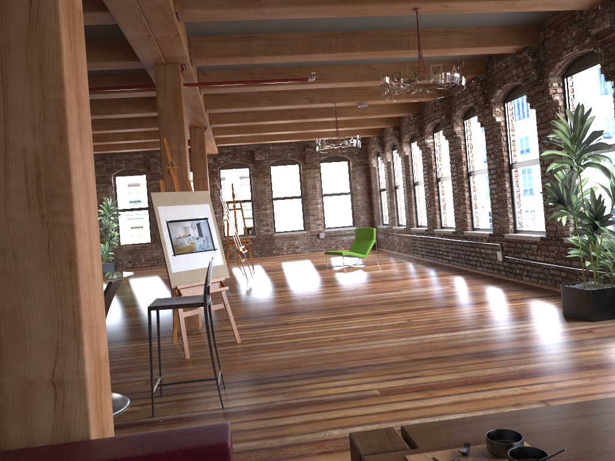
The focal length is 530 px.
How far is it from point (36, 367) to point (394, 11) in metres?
4.51

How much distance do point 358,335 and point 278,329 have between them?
1.01m

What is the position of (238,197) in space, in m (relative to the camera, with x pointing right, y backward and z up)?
(-2.03, -15.54, 0.24)

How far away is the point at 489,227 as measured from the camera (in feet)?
29.1

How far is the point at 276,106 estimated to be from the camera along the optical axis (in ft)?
30.3

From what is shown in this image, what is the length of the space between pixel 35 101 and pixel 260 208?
45.0ft

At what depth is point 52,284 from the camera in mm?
1733

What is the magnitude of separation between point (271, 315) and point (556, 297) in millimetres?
3458

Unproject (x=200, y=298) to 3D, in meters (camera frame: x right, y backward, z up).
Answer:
(-0.76, -3.78, -0.65)

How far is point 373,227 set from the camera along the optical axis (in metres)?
15.9

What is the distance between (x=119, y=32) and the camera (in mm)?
5841

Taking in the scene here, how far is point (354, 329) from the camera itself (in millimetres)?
5551

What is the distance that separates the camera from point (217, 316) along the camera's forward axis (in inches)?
270

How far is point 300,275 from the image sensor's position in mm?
10659

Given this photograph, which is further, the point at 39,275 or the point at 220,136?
the point at 220,136

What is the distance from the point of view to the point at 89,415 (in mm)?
1742

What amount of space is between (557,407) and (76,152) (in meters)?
1.83

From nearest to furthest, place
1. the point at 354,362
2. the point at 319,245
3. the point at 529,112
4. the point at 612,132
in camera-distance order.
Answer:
the point at 354,362 < the point at 612,132 < the point at 529,112 < the point at 319,245

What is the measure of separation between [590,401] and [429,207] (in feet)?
31.1

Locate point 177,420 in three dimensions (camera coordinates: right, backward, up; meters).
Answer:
(-0.83, -3.39, -1.37)

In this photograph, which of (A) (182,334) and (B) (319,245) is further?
(B) (319,245)

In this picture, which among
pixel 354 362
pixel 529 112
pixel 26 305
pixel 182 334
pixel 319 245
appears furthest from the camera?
pixel 319 245

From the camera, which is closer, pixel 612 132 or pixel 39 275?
pixel 39 275
